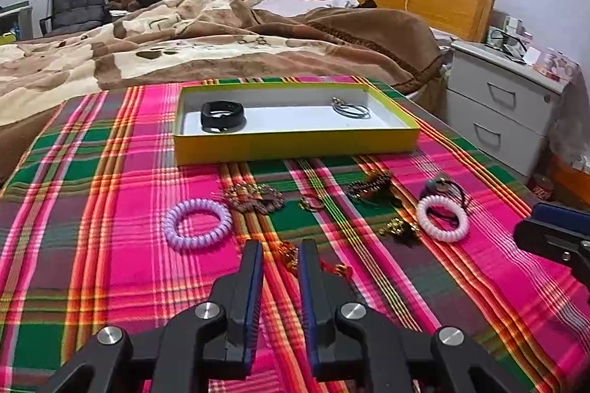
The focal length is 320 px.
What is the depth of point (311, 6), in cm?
158.2
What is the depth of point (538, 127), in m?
0.73
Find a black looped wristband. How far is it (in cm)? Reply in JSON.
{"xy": [213, 120], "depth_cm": 36.8}
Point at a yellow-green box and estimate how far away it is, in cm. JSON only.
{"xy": [294, 120], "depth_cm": 41.9}
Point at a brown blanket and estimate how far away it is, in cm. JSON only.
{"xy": [187, 54], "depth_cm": 85.4}
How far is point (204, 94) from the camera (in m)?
0.43
